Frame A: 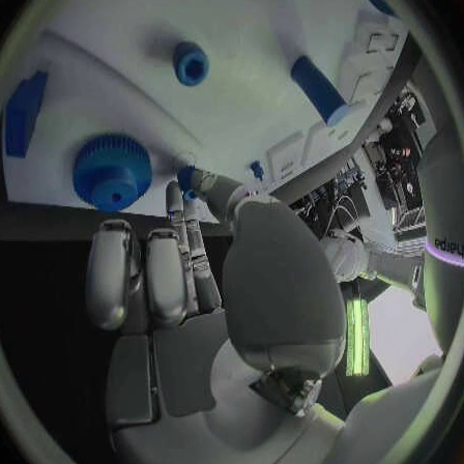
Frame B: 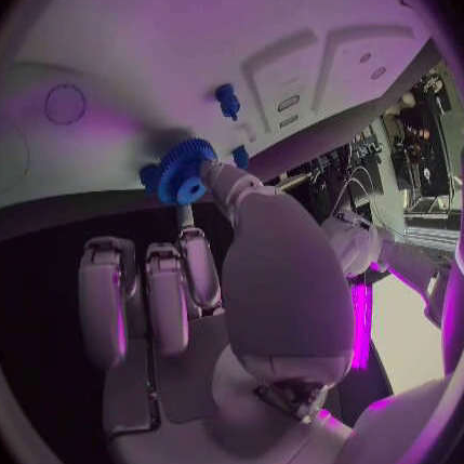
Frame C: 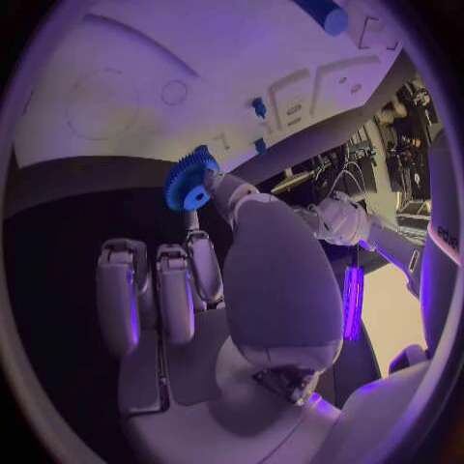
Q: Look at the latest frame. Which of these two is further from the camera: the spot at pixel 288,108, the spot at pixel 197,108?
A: the spot at pixel 288,108
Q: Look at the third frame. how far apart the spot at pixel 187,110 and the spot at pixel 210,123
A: roughly 40 mm
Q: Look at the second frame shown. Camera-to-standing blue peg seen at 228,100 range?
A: roughly 90 mm
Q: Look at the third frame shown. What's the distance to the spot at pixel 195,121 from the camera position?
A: roughly 134 mm
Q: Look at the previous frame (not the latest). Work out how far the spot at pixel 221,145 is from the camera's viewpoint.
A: roughly 172 mm
